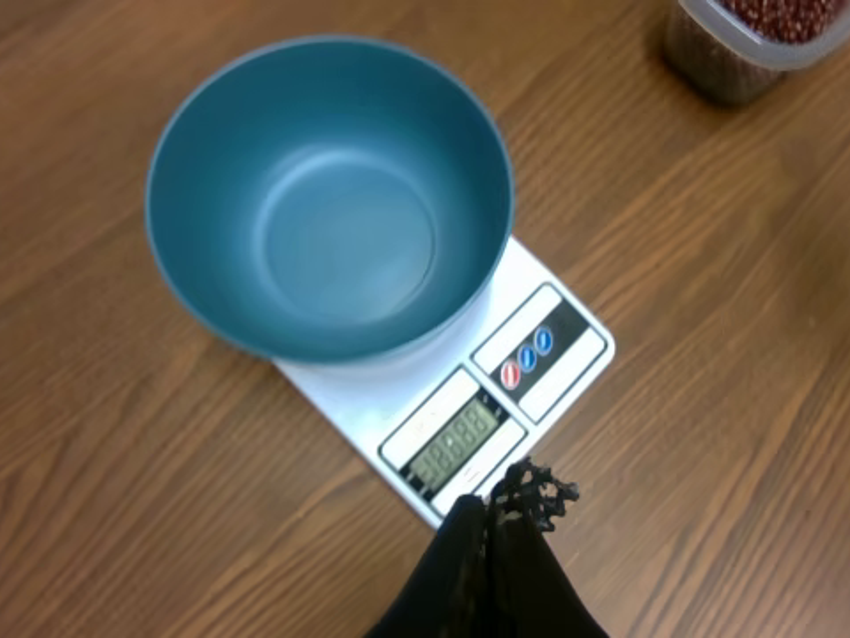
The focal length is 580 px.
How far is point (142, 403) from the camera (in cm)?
32.7
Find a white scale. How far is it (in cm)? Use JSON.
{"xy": [445, 408], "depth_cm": 32.3}
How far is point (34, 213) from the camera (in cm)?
35.2
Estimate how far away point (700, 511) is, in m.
0.342
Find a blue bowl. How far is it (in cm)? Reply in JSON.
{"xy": [330, 178], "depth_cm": 33.0}
